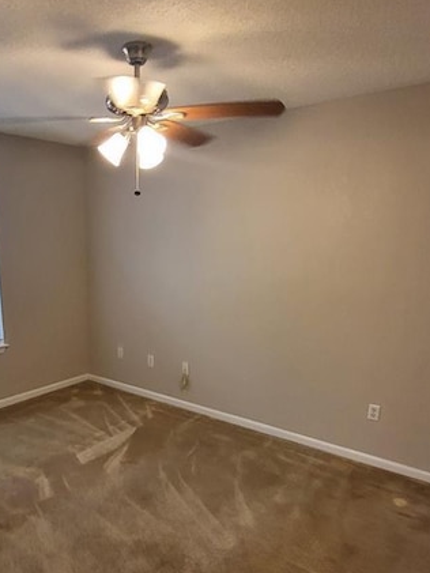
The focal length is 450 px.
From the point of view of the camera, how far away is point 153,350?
4015mm

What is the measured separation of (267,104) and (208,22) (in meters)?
0.42

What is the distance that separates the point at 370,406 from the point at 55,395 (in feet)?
8.76

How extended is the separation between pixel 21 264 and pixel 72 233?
0.63 m

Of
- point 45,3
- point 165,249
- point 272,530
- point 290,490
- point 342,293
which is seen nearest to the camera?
point 45,3

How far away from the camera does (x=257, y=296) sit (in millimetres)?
3483

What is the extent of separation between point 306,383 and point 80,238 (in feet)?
8.01

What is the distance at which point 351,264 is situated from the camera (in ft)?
10.4

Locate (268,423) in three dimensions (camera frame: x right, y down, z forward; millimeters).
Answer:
(393, 1090, 3482)

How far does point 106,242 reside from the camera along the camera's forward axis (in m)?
4.22

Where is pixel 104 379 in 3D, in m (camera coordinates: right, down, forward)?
(-1.14, 0.96, 4.36)

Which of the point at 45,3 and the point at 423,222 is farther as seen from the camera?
the point at 423,222

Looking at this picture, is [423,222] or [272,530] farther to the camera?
[423,222]

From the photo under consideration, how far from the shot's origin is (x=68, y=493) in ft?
7.92

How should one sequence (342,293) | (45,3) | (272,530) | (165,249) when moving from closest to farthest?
(45,3) → (272,530) → (342,293) → (165,249)

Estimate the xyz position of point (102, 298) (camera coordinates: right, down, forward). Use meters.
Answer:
(-1.11, 0.15, 4.30)

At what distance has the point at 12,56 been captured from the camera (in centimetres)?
211

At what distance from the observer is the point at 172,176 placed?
12.4 feet

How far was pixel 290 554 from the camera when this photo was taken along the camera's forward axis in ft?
6.91

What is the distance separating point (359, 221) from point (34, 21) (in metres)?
2.11

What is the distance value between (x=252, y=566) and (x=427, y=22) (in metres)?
2.36

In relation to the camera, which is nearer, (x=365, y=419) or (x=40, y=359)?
(x=365, y=419)

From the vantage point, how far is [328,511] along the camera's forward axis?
98.7 inches
